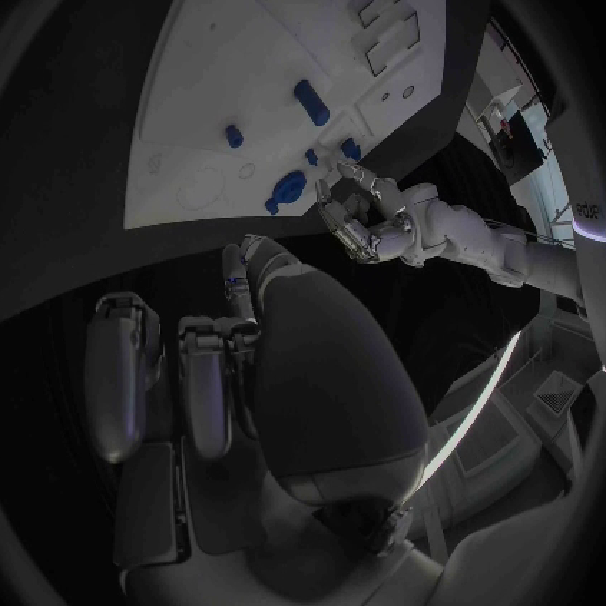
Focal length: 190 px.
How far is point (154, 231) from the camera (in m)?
0.23
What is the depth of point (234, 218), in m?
0.32
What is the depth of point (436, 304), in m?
0.83
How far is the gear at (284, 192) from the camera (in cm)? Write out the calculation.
Real size ~ 7.5 cm
Endpoints: (267, 206), (305, 177)
Apparent size = sqrt((305 - 267)**2 + (206 - 177)**2) = 48 px
Distance from the camera = focal length * real size / apparent size = 190 * 7.5 / 48 = 29.7 cm
